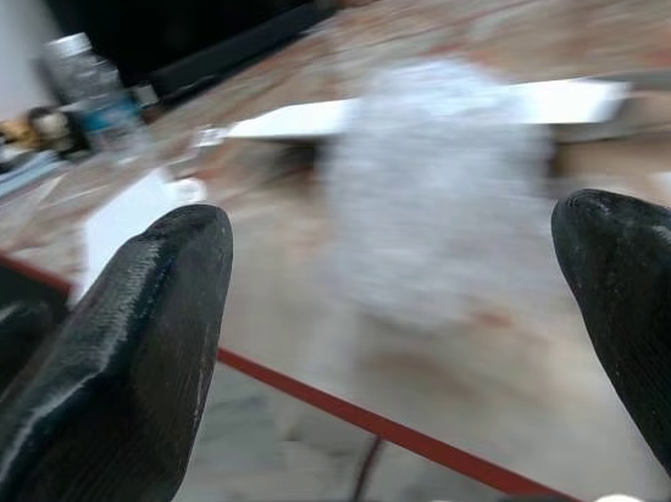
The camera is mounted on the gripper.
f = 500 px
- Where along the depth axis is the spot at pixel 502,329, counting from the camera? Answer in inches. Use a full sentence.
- The spot at pixel 502,329 lies at roughly 7.4 in from the camera.
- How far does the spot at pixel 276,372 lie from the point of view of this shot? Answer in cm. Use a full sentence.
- Along the camera's viewing axis, the spot at pixel 276,372 is 21.5 cm out.
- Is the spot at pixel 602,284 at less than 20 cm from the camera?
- yes
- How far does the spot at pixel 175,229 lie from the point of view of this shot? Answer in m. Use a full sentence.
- The distance from the camera to the spot at pixel 175,229 is 0.078 m.
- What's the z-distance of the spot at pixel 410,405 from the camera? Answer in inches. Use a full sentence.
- From the viewpoint of this photo, the spot at pixel 410,405 is 7.0 in away.
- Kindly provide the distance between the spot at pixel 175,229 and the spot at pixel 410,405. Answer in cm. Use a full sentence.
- In the real scene, the spot at pixel 175,229 and the spot at pixel 410,405 are separated by 12.7 cm, point to point.
